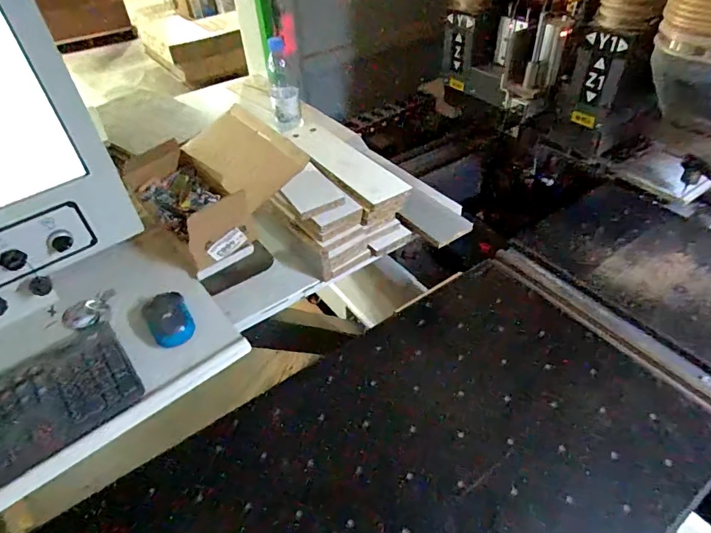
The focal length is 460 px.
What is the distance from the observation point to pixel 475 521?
599mm

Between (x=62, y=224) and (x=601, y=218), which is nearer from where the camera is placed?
(x=62, y=224)

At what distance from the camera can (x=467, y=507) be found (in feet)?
2.01

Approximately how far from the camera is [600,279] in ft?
2.99

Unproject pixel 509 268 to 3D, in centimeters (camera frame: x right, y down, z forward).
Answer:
(31.4, 0.3, 93.9)

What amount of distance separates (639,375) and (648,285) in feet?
0.74

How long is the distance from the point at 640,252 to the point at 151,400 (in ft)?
3.08

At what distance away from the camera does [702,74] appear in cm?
71.0

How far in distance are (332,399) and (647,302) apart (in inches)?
24.02

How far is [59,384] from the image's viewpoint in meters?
0.57

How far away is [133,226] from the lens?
715 mm

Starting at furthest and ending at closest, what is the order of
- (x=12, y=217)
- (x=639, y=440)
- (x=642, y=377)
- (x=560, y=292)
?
(x=560, y=292) > (x=642, y=377) > (x=639, y=440) > (x=12, y=217)

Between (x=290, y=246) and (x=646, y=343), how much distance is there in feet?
2.10

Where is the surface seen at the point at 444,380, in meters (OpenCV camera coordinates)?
(0.146, 0.186, 0.752)

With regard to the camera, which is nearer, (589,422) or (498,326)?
(589,422)

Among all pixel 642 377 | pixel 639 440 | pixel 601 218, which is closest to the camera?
pixel 639 440

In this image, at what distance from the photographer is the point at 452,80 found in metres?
1.24

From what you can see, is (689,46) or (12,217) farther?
(689,46)

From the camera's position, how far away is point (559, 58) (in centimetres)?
97.6

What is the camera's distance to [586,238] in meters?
0.99

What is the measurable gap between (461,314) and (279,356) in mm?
814

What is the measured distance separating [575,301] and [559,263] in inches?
4.40

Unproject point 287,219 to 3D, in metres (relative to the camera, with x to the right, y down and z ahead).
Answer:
(-0.117, -0.081, 0.787)
